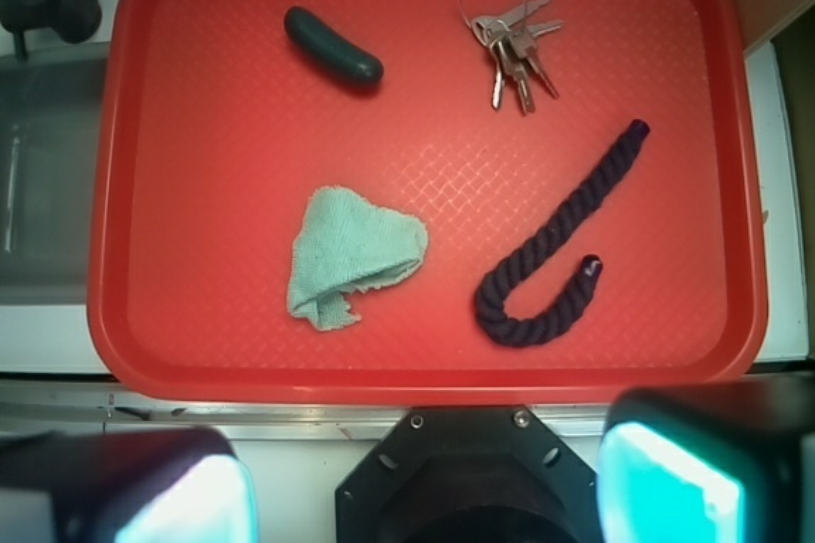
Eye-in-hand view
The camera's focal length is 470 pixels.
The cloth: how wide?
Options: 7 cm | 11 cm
7 cm
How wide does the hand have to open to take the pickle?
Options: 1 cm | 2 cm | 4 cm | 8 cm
2 cm
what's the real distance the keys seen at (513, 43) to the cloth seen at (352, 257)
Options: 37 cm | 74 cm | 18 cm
18 cm
